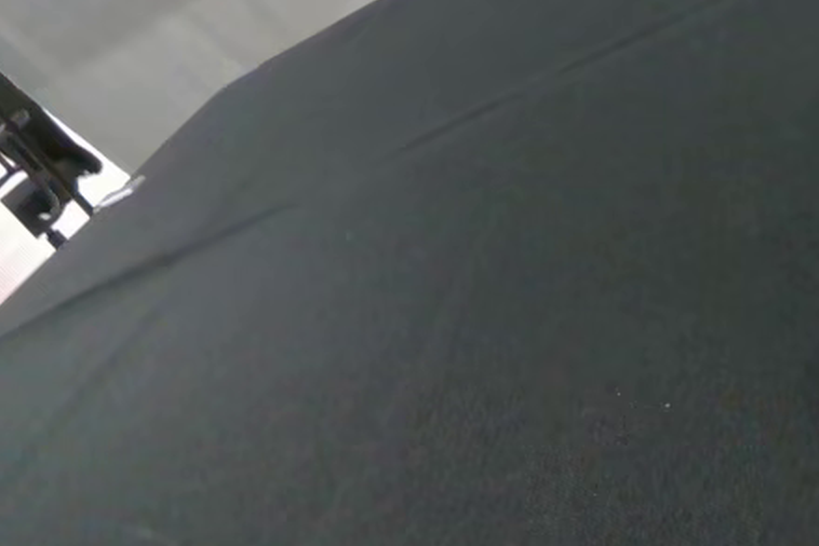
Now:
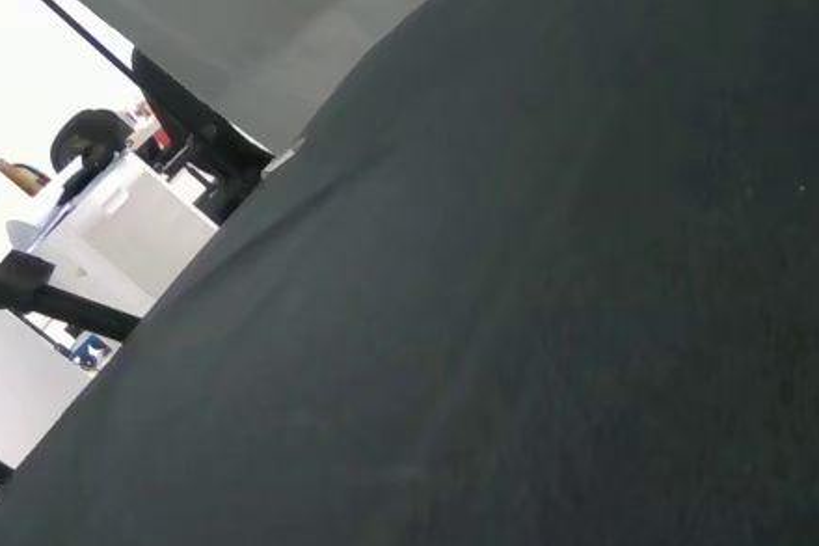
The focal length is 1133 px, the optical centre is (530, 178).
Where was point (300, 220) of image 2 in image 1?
[139, 281]
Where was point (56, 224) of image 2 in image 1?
out of view
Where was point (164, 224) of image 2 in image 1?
out of view
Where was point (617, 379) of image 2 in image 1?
out of view
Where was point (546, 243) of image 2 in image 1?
[415, 389]
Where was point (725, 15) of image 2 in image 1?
[600, 178]
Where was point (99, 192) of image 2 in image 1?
out of view
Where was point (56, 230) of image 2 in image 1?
out of view
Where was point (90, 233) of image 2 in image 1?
out of view
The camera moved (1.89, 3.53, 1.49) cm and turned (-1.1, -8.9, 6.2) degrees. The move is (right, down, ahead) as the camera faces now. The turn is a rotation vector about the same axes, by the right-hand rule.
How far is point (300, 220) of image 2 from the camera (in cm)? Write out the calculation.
In image 1: (139, 281)
Lens distortion: small
With the camera's turn undone = (139, 281) rotated by (1.1, 8.9, -6.2) degrees = (339, 286)
Disparity in y = 286 - 220 = 66 px
Pixels from centre = 286 - 178 = 108 px
Depth = (focal length * move down - pixels from centre * move ahead) / disparity = (1133 * 3.53 - 108 * 1.49) / 66 = (3999.49 - 160.92) / 66 = 3838.57 / 66 = 58.2 cm
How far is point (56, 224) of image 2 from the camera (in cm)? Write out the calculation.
In image 1: out of view, so can't triangulate
Estimated depth: about 241.7 cm
